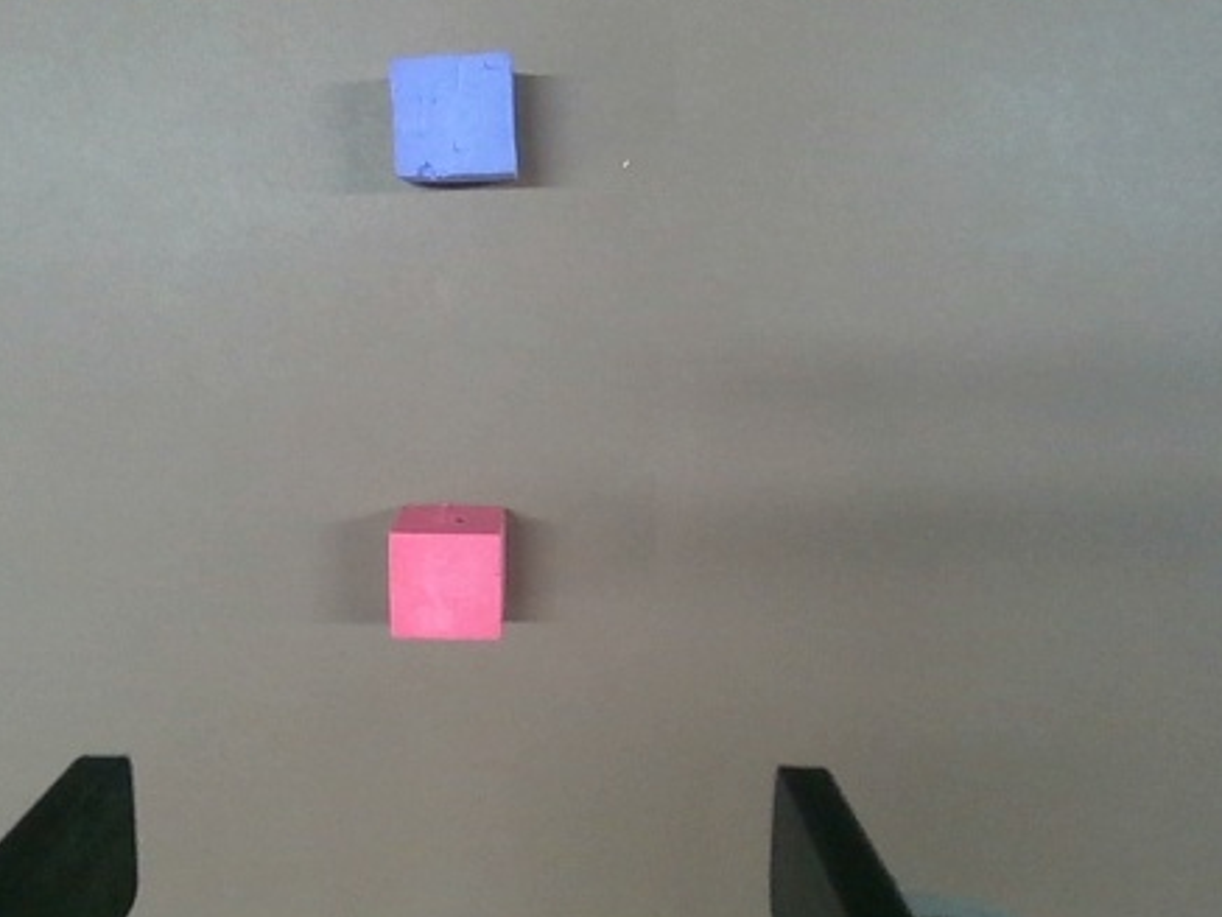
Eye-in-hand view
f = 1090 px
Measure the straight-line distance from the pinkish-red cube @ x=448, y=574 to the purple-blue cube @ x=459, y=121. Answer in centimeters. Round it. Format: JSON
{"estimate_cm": 23}
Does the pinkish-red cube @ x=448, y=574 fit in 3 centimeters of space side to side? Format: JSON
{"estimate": false}
